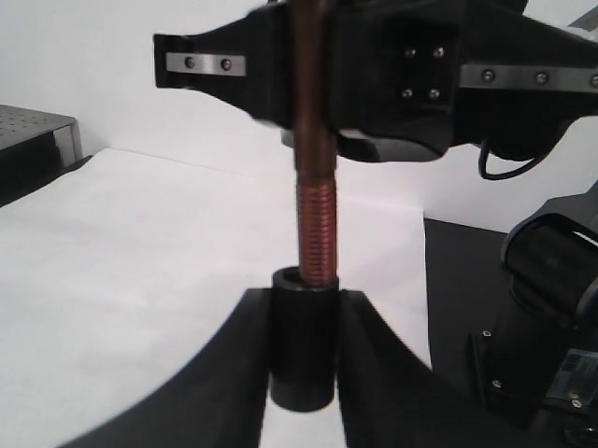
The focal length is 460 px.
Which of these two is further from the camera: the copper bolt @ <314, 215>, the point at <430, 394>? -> the copper bolt @ <314, 215>
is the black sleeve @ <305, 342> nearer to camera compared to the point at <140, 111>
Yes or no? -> yes
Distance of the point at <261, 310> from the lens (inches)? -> roughly 4.1 inches
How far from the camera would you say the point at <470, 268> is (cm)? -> roughly 62.8 centimetres
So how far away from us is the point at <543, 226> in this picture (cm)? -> roughly 36.7 centimetres
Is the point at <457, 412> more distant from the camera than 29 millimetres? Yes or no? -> yes
